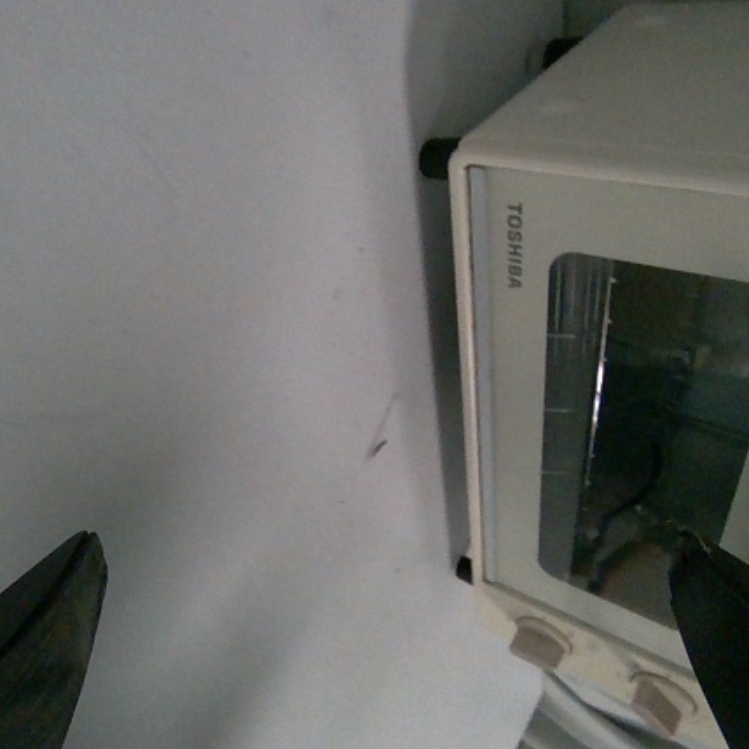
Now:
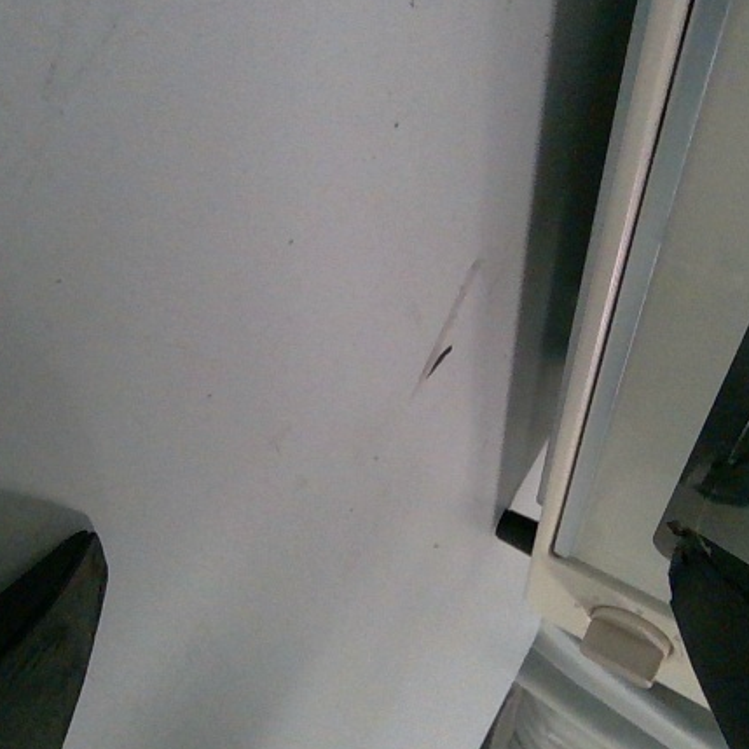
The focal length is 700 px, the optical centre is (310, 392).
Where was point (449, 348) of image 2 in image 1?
[384, 441]
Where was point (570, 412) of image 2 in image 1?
[471, 480]
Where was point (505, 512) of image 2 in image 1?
[460, 559]
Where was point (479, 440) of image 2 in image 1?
[422, 501]
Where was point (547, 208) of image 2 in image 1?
[447, 359]
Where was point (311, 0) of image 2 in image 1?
[288, 315]
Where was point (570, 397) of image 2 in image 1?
[469, 470]
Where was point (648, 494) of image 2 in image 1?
[526, 531]
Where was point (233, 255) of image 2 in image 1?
[261, 408]
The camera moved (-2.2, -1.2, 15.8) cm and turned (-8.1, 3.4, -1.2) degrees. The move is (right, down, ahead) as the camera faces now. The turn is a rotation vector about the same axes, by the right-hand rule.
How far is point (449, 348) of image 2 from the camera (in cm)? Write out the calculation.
In image 1: (384, 441)
Lens distortion: small
With the camera's turn undone = (384, 441) rotated by (8.1, -3.4, 1.2) degrees = (342, 343)
Parallax in x = 342 - 449 = -107 px
Pixels from centre = 342 - 310 = 32 px
Depth = (focal length * move right - pixels from centre * move ahead) / parallax = (700 * (-2.2) - 32 * 15.8) / (-107) = (-1540 - 505.6) / (-107) = -2045.6 / (-107) = 19.1 cm
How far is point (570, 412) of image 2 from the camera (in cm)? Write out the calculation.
In image 1: (471, 480)
Lens distortion: small
With the camera's turn undone = (471, 480) rotated by (8.1, -3.4, 1.2) degrees = (426, 383)
Parallax in x = 426 - 570 = -144 px
Pixels from centre = 426 - 310 = 116 px
Depth = (focal length * move right - pixels from centre * move ahead) / parallax = (700 * (-2.2) - 116 * 15.8) / (-144) = (-1540 - 1832.8) / (-144) = -3372.8 / (-144) = 23.4 cm
